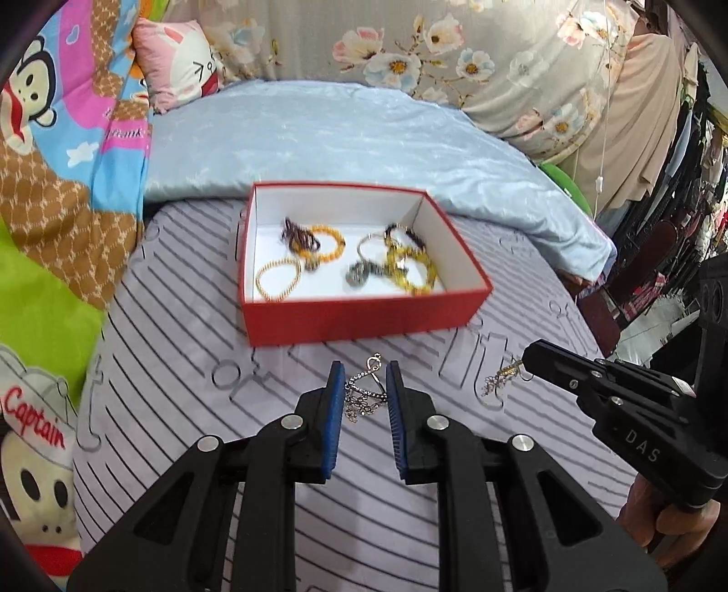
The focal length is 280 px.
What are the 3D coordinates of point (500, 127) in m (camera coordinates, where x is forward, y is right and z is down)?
(0.993, 0.619, -0.763)

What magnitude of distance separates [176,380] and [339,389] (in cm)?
18.0

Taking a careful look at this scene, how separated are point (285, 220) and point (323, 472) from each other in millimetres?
319

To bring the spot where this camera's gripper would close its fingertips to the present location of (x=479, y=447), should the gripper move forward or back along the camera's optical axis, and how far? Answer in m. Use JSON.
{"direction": "back", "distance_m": 0.062}

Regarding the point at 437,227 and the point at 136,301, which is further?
the point at 437,227

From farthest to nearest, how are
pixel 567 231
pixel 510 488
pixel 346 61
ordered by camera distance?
pixel 346 61 > pixel 567 231 > pixel 510 488

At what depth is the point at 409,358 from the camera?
0.263 metres

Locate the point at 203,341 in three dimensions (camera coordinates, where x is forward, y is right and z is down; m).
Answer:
(0.223, -0.146, 0.042)

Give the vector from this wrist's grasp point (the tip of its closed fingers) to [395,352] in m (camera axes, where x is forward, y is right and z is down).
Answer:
(0.133, 0.030, 0.019)

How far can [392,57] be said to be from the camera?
0.786 metres

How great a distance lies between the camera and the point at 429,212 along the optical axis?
14.18 inches

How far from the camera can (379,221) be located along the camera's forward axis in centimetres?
38.4

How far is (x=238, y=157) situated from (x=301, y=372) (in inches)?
14.06

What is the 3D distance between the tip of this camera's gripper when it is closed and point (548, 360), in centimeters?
10.6

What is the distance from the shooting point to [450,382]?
10.03 inches

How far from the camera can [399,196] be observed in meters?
0.361

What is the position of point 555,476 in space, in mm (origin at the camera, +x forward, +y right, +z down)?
(47, 49, 46)

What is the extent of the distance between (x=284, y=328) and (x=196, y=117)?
2.092ft

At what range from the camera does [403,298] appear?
0.223m

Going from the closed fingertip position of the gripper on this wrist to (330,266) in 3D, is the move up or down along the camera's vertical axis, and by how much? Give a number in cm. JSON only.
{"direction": "up", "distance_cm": 6.9}

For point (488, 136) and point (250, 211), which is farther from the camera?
point (488, 136)

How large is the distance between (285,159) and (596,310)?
3.662ft

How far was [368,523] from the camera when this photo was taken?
16.0cm

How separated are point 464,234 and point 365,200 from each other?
18.1 centimetres

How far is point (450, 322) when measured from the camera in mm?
282

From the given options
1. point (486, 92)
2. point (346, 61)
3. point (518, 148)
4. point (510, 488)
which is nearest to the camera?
point (510, 488)

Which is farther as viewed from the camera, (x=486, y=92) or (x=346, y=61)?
(x=486, y=92)
